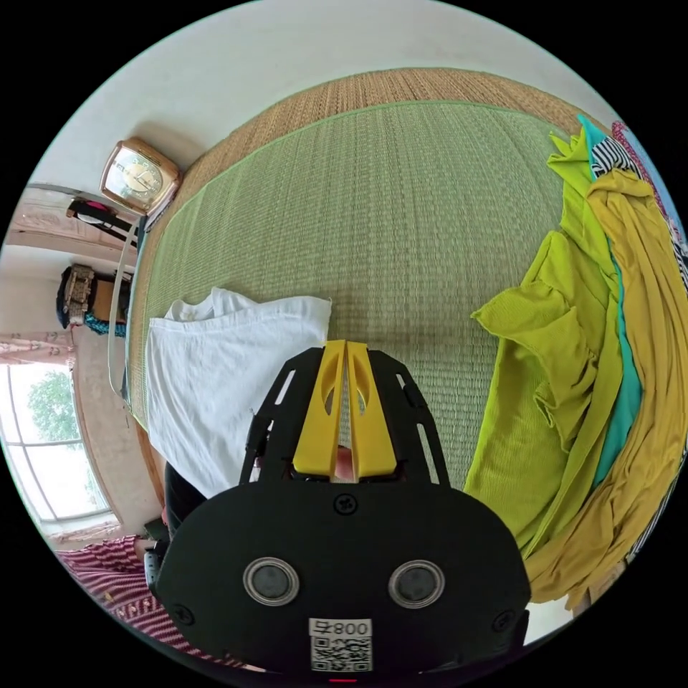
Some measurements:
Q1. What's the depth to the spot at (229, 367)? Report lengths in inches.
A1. about 11.2 in

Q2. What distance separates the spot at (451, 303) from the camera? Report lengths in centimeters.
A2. about 18.1 cm

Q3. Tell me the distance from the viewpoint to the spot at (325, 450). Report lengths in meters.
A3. about 0.063 m

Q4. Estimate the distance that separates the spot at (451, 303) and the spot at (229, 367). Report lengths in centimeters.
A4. about 31.3 cm

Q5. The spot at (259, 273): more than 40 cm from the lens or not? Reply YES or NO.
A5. NO

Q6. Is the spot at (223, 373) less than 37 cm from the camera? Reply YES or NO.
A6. YES

